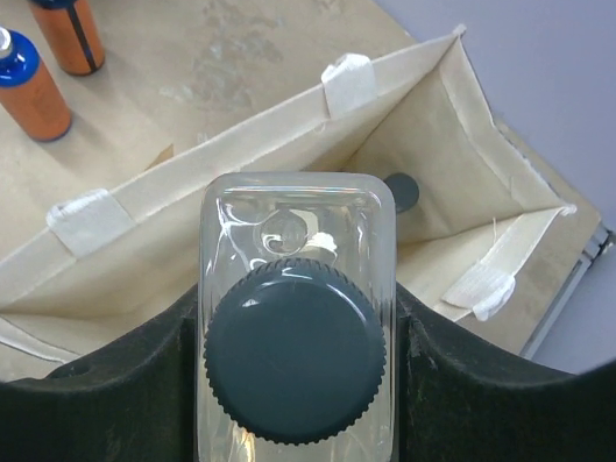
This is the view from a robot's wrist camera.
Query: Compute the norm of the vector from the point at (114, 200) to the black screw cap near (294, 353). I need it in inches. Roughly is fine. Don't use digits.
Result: eight inches
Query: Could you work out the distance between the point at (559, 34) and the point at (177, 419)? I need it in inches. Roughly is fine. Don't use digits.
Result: twenty-five inches
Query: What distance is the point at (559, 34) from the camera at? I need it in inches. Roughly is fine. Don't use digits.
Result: twenty-two inches
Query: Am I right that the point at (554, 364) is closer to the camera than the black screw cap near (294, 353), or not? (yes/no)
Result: no
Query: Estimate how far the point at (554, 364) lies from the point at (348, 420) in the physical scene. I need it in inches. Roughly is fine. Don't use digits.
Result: twenty-five inches
